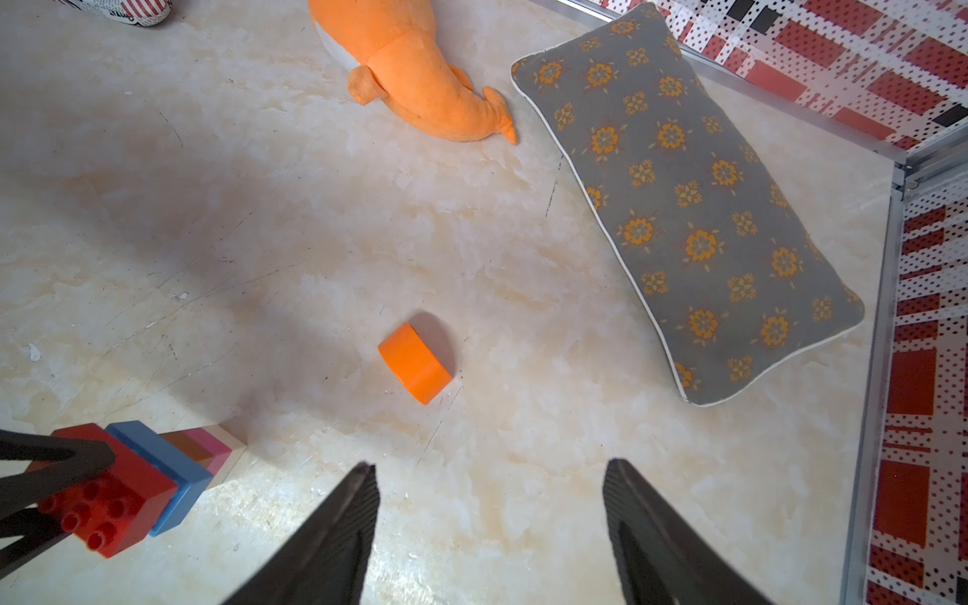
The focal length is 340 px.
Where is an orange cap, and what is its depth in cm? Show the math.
Location: (418, 370)
Endpoints: (390, 334), (437, 394)
Size in the image = sqrt((437 - 390)^2 + (394 - 334)^2) = 76 px
Actual size ≈ 6.0 cm
Depth = focal length * actual size / size in the image = 340 * 6.0 / 76 = 26.8 cm
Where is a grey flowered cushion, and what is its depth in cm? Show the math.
Location: (744, 295)
Endpoints: (599, 28), (779, 362)
Size in the image = sqrt((779 - 599)^2 + (362 - 28)^2) = 379 px
Actual size ≈ 34.1 cm
Depth = focal length * actual size / size in the image = 340 * 34.1 / 379 = 30.6 cm
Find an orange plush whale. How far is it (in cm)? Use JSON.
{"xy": [378, 36], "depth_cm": 30.2}
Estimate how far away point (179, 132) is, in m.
0.344
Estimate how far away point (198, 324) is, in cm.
30.0
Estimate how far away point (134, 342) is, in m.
0.293
